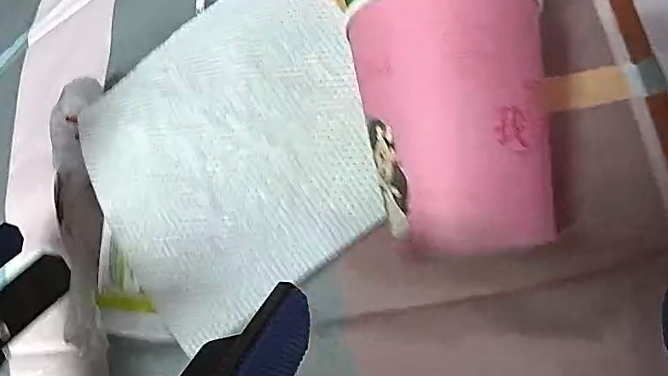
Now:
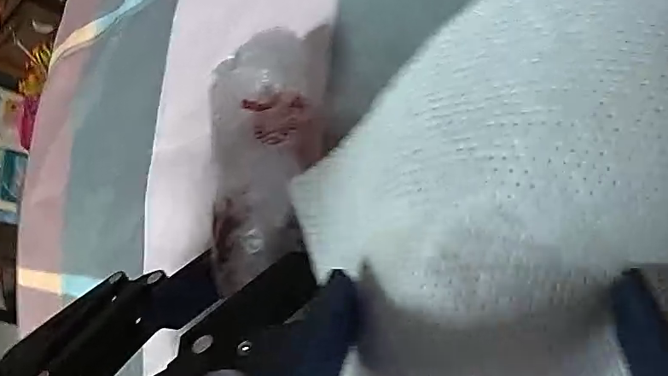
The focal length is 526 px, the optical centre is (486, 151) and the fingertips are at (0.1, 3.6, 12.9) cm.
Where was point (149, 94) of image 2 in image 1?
[6, 138]
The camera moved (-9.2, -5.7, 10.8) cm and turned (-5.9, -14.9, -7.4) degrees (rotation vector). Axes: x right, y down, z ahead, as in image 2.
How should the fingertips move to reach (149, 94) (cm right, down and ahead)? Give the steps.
In image 1: (6, 138)
Lens distortion: too large to triangulate
Depth ≈ 26.4 cm
Right of the camera ≈ -19.9 cm
Down from the camera ≈ -3.4 cm
Offset = (right, down, depth) − fingertips = (-19.9, -3.4, 26.4) − (0.1, 3.6, 12.9) = (-20.0, -7.0, 13.5) cm
Between the fingers? no
